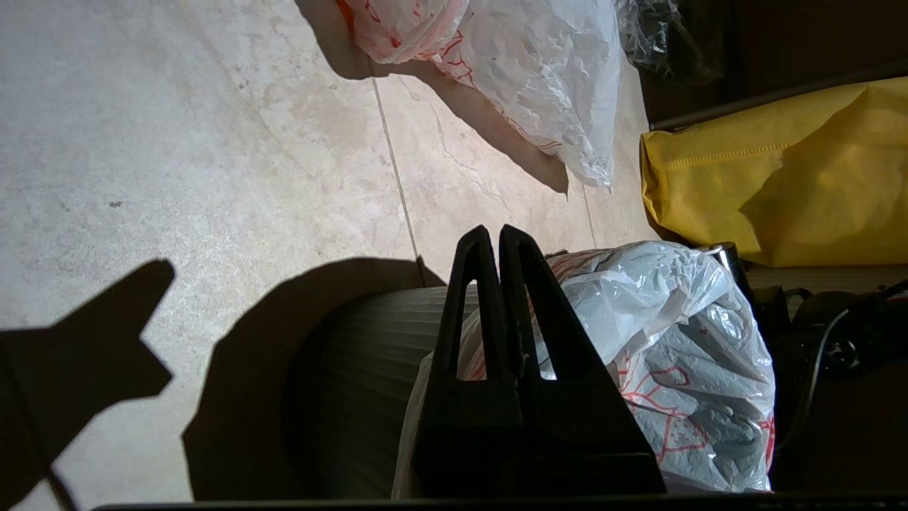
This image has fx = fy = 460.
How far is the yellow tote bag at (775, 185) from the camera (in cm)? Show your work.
Real size: about 22.0 cm
Edge pixels: (774, 103), (777, 265)
Size in the image = sqrt((777 - 774)^2 + (265 - 103)^2) = 162 px
Depth = focal length * real size / size in the image = 460 * 22.0 / 162 = 62.5 cm
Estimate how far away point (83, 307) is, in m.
0.290
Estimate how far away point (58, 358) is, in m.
0.283
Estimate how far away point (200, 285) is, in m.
0.333
